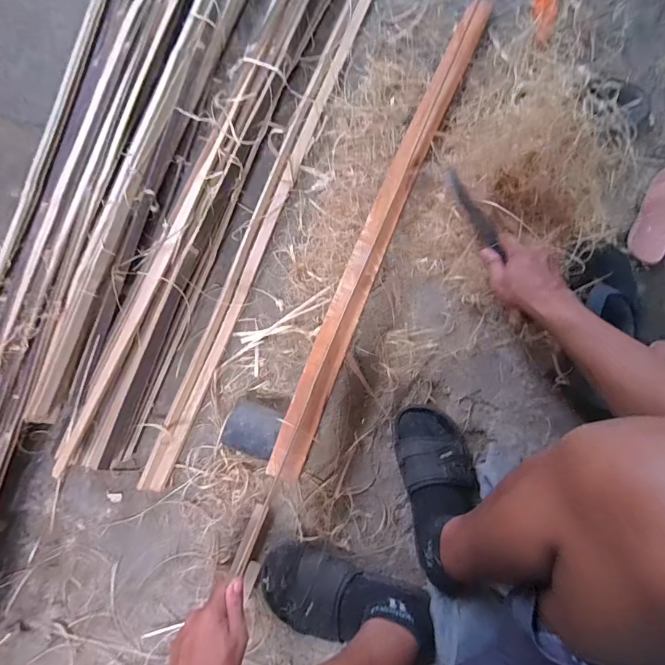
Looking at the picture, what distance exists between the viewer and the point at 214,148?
712 mm

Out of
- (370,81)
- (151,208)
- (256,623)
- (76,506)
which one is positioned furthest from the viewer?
(370,81)

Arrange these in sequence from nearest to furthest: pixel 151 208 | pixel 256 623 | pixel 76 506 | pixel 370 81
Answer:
1. pixel 256 623
2. pixel 76 506
3. pixel 151 208
4. pixel 370 81

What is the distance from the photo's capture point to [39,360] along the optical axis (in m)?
0.632

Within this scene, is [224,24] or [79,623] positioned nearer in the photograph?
[79,623]

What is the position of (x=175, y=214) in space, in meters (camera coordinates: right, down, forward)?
(-0.261, -0.195, 0.706)

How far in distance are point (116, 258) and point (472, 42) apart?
76.7cm

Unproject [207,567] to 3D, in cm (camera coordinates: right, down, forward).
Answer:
(-18.7, 36.0, 60.2)

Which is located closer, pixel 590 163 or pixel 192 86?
pixel 590 163

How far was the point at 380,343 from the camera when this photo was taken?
677 millimetres

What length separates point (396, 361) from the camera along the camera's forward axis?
0.664 m

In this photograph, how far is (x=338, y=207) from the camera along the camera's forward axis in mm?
716

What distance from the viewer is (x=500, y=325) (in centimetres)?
68.3

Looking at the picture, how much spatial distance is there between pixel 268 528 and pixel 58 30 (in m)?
1.052

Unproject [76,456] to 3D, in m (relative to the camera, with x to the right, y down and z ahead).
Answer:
(-0.388, 0.193, 0.628)

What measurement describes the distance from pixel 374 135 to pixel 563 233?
1.228 feet

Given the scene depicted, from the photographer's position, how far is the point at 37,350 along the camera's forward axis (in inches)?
25.27

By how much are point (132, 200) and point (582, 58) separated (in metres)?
0.906

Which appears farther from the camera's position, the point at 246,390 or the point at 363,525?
the point at 246,390

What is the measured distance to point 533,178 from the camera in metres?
0.649

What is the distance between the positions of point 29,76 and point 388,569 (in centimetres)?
112.6

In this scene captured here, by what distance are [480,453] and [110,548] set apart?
1.976ft

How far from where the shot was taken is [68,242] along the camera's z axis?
2.298 ft
